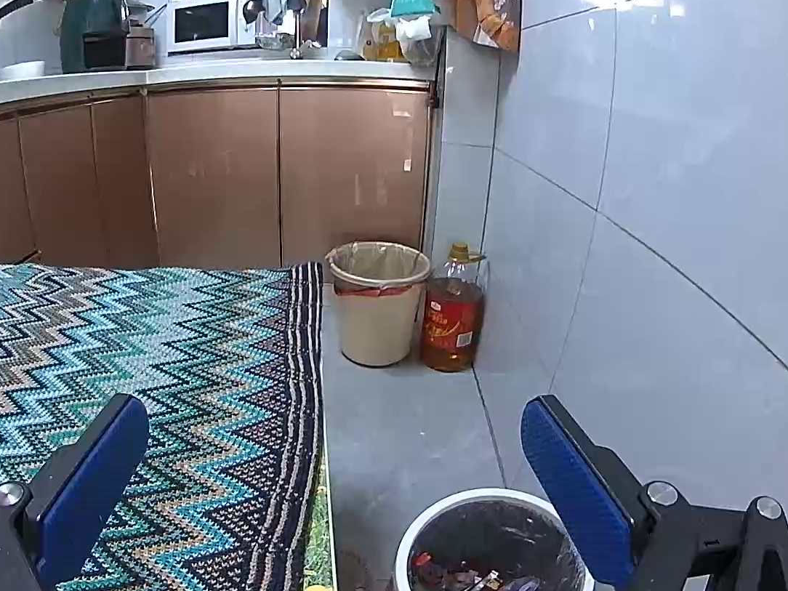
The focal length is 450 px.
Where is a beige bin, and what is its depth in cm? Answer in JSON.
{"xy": [376, 302], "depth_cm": 112.6}
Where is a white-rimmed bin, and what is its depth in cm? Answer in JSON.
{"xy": [491, 579], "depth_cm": 50.7}
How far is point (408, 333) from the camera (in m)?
1.208
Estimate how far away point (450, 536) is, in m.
0.523
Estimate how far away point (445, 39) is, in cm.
99.7
